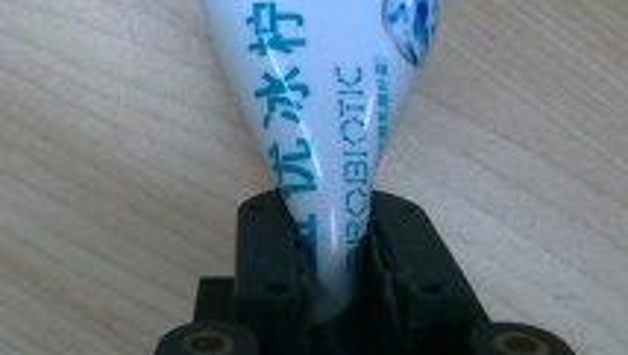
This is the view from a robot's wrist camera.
The extra depth of the spot at pixel (218,236) over the spot at pixel (180,350) is 2.6 inches.
Between the spot at pixel (582,145) and the white toothpaste tube at (330,39), the one that comes first in depth is the white toothpaste tube at (330,39).
Going straight from the spot at pixel (218,236) to the white toothpaste tube at (330,39) covers 2.4 inches.
The spot at pixel (368,1) lies at roughly 3.3 inches from the camera.
The camera sees the spot at pixel (112,92) at a depth of 5.2 inches.
